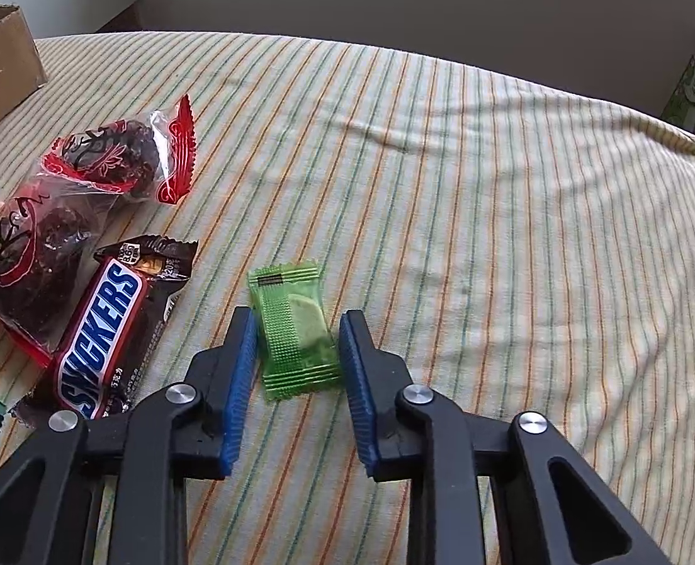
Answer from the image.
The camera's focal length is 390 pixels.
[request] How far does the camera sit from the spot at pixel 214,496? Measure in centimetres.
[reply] 10 cm
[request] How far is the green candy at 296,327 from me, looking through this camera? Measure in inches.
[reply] 5 in
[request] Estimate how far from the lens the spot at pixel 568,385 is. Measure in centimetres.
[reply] 13 cm
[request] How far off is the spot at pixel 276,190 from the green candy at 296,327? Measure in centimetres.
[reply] 6 cm
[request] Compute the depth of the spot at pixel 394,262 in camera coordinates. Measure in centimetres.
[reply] 15 cm
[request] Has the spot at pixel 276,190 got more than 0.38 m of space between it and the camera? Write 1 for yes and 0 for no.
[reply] 0
